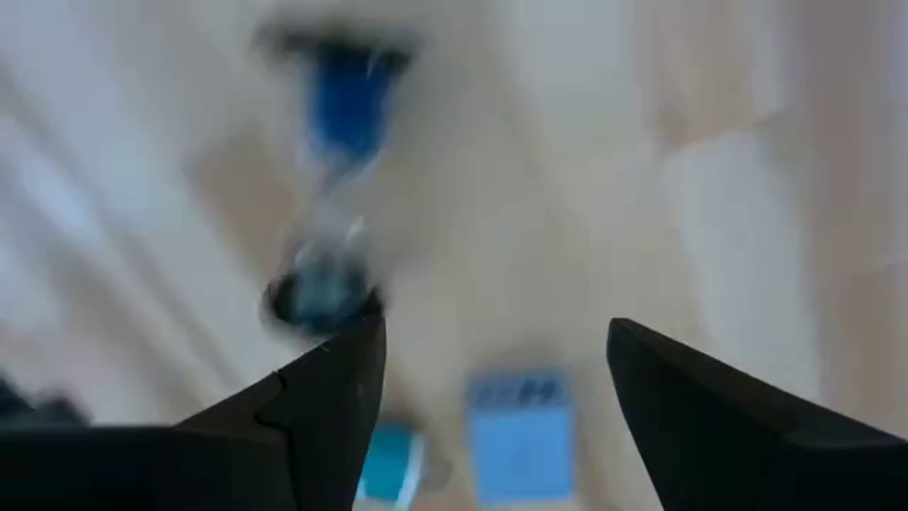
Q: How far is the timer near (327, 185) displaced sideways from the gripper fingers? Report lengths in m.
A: The arm's lateral step to align the jaws with the timer near (327, 185) is 0.061 metres to the left.
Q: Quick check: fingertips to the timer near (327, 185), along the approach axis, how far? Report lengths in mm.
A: The forward distance from the fingertips along the tool axis to the timer near (327, 185) is 84 millimetres.
